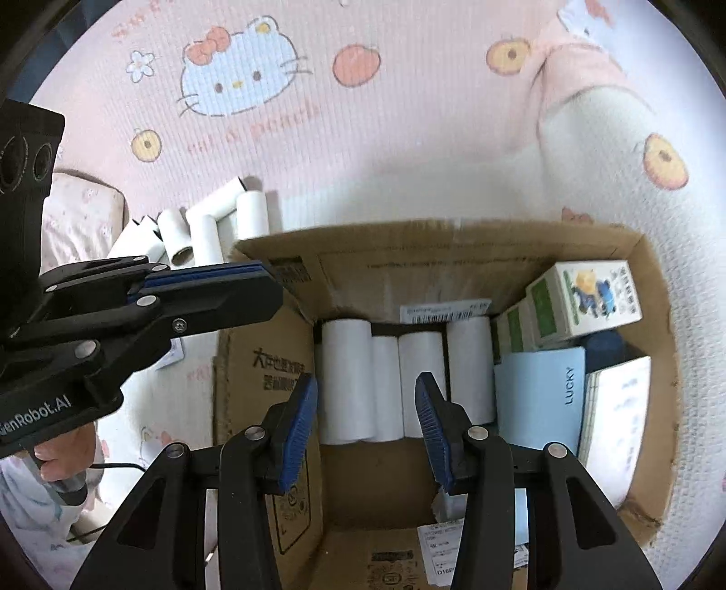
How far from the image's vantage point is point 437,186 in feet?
1.239

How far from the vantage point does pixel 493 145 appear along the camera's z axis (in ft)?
1.052

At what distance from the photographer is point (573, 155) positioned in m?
0.274

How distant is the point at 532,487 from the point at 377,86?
0.449 meters

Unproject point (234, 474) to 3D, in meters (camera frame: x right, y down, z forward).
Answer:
(-0.033, 0.044, 0.057)

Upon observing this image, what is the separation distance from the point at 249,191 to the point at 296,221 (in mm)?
87

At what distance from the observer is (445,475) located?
0.222 ft

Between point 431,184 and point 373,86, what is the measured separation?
0.176 m

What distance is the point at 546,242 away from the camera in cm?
13.2

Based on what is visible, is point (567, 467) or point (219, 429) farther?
point (219, 429)

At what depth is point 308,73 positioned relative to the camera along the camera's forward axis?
287 mm

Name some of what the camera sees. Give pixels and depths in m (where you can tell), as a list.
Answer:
- light blue notebook (540, 395)
- open cardboard box (409, 238)
- blanket (363, 114): 0.344 m

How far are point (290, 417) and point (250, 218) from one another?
28.2cm

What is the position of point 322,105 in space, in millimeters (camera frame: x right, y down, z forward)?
(-57, -296, 335)

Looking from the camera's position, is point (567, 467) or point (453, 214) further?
point (453, 214)

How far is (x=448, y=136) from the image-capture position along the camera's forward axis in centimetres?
33.6

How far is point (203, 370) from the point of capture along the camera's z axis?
0.234 m

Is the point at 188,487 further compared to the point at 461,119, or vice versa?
the point at 461,119
